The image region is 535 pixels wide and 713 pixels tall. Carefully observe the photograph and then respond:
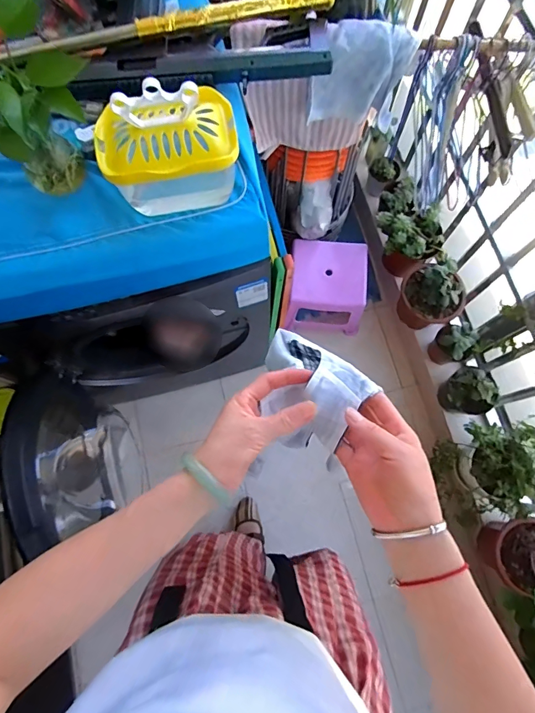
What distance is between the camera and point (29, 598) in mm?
317

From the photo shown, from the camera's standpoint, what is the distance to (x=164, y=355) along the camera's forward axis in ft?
3.60

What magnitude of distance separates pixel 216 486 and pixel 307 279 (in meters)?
1.01

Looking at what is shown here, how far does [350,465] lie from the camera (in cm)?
40.3

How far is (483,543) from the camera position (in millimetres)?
1176

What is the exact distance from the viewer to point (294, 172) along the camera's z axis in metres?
1.10

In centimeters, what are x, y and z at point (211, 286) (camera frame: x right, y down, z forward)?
(-10.0, -12.4, 73.0)

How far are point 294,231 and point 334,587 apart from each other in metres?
0.98

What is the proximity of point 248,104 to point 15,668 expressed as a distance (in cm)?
94.4

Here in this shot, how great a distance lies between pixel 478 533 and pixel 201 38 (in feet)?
4.46

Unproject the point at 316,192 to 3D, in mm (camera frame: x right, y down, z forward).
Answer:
(137, -456, 1138)

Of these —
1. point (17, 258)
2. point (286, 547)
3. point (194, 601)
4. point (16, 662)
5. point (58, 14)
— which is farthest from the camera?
point (286, 547)

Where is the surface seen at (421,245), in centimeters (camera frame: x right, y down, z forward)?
(46.0, -33.0, 122.3)

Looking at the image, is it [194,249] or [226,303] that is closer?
[194,249]

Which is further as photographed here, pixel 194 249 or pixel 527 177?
pixel 527 177

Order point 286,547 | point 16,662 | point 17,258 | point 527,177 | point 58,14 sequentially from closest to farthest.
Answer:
point 16,662 < point 17,258 < point 58,14 < point 527,177 < point 286,547

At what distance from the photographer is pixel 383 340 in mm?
1476

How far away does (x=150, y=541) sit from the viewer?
358 mm

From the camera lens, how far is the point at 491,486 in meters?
1.06

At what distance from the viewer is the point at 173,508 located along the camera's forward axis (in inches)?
14.15

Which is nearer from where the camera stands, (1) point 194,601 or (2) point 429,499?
(2) point 429,499

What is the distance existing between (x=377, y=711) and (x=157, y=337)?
850mm

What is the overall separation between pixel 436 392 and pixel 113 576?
1175 mm
